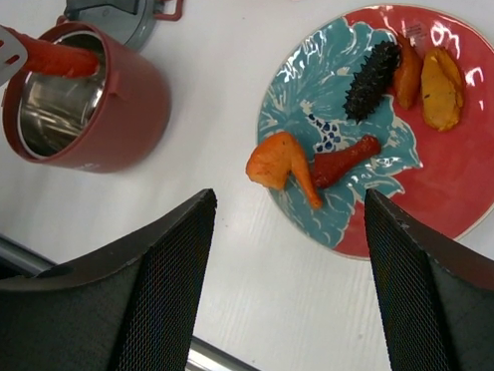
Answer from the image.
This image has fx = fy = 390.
Along the gripper's pointing direction, how far is the fingertip plane from the plate seen at 446,178?
A: 15cm B: 9cm
=> B
How much lateral travel brings the tool tip in line with the plate seen at 446,178?
A: 12cm to the right B: 12cm to the left
=> A
